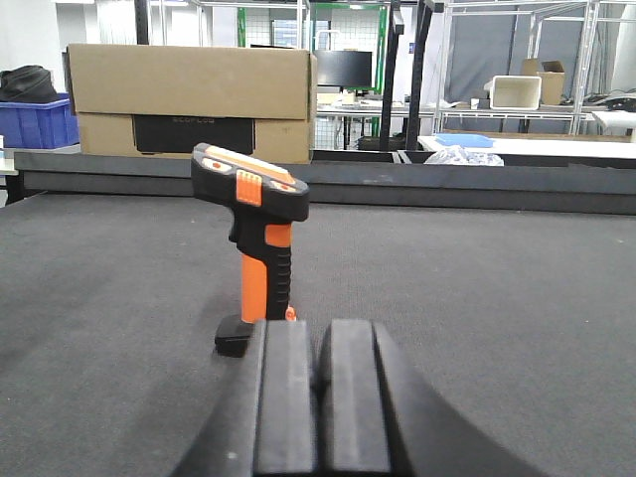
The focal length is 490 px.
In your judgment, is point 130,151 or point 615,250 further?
point 130,151

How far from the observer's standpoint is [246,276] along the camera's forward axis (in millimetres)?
433

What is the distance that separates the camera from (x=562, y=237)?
0.801 meters

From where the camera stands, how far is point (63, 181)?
1022 mm

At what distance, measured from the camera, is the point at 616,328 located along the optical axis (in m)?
0.509

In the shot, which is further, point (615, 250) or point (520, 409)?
point (615, 250)

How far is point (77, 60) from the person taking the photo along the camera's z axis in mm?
959

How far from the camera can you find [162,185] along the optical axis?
100.7 cm

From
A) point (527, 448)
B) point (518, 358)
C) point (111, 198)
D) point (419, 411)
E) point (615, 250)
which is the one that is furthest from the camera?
point (111, 198)

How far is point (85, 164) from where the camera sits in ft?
3.284

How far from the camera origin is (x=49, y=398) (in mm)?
380

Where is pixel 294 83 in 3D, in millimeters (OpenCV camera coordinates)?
(-45, -277, 965)

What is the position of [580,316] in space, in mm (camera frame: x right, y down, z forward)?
(282, 98, 532)

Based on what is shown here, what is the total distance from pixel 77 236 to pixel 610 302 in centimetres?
73.4

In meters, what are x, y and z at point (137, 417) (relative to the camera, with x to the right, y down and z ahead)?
(-0.131, 0.141, 0.362)

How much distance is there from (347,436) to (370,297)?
49.6cm

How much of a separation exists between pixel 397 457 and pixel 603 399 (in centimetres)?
40.3

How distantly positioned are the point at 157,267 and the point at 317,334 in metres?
0.262

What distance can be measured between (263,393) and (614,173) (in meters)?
1.047

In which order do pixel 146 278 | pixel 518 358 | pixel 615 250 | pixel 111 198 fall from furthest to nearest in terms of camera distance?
pixel 111 198
pixel 615 250
pixel 146 278
pixel 518 358

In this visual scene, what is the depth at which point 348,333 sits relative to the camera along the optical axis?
0.103 m

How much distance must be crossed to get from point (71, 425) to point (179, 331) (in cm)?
14.1

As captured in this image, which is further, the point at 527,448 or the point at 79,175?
the point at 79,175
